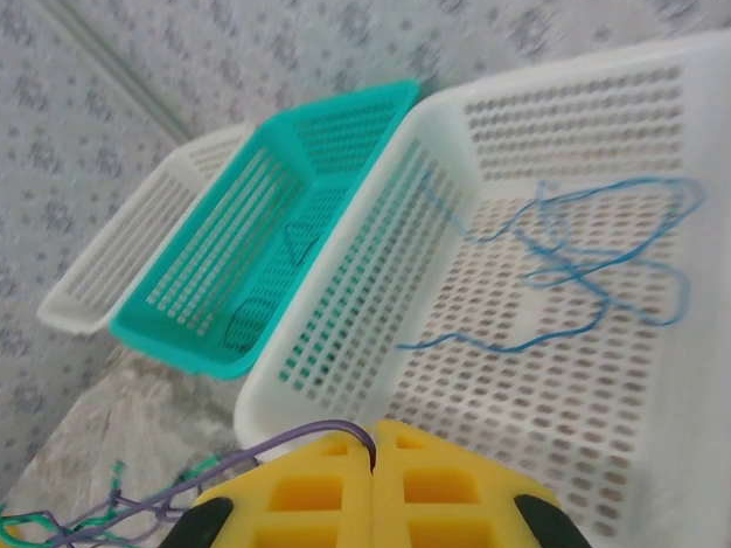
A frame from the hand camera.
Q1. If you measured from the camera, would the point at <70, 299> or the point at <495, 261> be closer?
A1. point at <495, 261>

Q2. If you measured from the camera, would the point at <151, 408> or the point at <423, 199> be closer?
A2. point at <423, 199>

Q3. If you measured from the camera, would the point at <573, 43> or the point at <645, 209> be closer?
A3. point at <645, 209>

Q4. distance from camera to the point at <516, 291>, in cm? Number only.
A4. 36.7

